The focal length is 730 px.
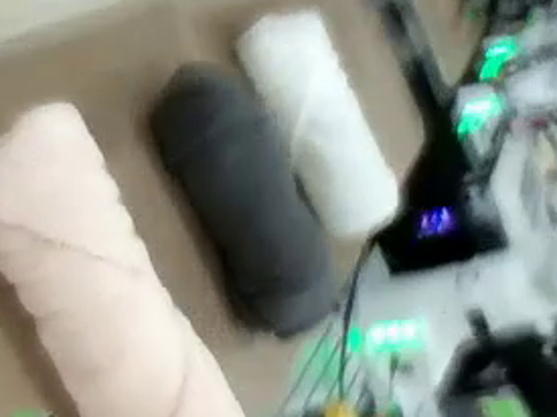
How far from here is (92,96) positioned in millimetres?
467

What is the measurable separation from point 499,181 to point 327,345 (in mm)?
1375

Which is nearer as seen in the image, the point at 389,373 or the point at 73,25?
the point at 73,25

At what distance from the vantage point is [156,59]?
54.3cm

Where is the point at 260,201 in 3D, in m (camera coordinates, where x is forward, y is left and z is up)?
(0.499, 0.012, 0.005)

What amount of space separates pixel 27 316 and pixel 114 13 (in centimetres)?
24.6

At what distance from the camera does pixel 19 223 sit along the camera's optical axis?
1.049ft

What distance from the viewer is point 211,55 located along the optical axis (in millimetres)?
617

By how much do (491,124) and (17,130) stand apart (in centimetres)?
194.9

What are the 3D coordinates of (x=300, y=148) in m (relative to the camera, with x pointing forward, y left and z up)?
(0.660, -0.020, 0.054)

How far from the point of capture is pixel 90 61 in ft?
1.557

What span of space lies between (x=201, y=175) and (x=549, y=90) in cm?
177.2

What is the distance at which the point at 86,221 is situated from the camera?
1.097ft

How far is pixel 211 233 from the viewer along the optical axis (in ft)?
1.741

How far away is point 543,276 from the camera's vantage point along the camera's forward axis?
962 mm

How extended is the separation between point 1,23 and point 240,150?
18.9 cm

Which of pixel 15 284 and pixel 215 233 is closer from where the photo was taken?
pixel 15 284

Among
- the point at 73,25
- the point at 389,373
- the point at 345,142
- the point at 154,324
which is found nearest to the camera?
the point at 154,324

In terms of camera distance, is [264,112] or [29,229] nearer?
[29,229]

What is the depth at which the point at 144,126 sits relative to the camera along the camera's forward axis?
20.06 inches

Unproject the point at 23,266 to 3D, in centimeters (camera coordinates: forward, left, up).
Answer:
(33.0, 11.9, -2.7)

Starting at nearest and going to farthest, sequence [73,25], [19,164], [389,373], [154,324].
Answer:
[19,164] < [154,324] < [73,25] < [389,373]

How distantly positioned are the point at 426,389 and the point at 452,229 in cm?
149.3
